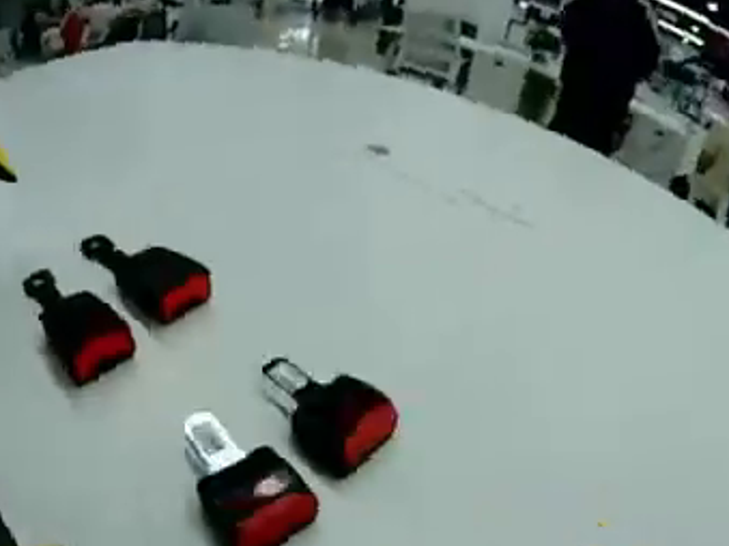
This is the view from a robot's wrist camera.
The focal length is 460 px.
### What's the distance to the surface at <613, 338> from the camera position? Reply in plain English.
40.8 cm or so.

### How far off is the surface at <590, 461> from whoever took this picture? Reply in plain English.
I'd estimate 28.0 cm.

### At what distance from the camera does the surface at <448, 177> appear? Reply in plain English.
I'd estimate 64.5 cm.

### How much farther from the camera is the surface at <220, 252> than the surface at <394, 420>? Reply in plain English.
Something like 13.6 cm.

### Please estimate how far the surface at <665, 213> lies from the surface at <394, 420>. Reply in plain English.
approx 88.3 cm

